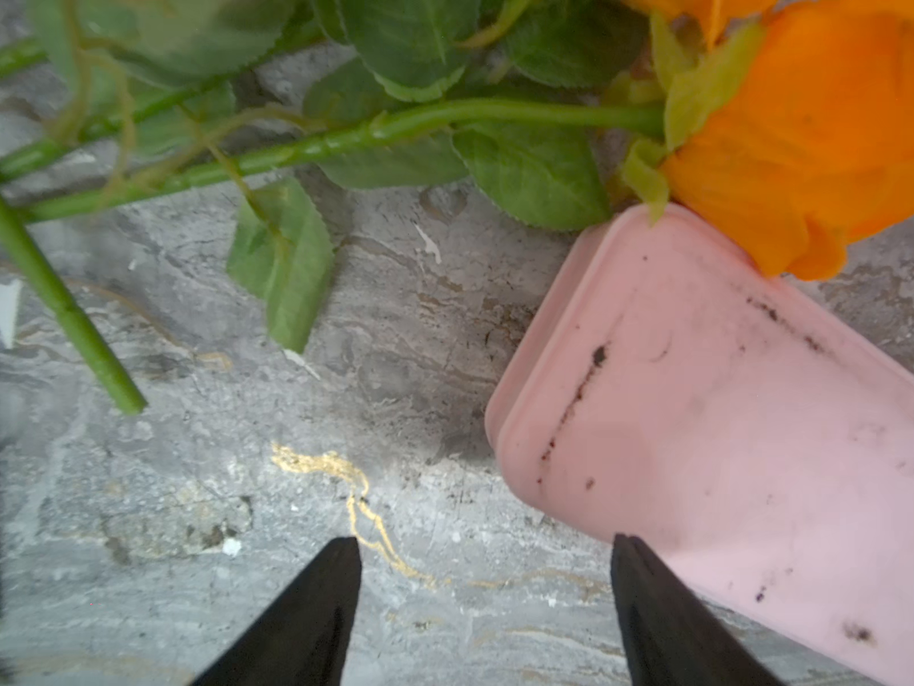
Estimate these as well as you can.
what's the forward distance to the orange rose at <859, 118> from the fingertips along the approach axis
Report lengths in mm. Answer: 25 mm
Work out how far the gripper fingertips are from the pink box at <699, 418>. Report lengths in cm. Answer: 7.0 cm
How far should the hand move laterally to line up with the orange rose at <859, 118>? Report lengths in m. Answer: 0.074 m to the right
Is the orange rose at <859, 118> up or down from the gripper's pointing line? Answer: up
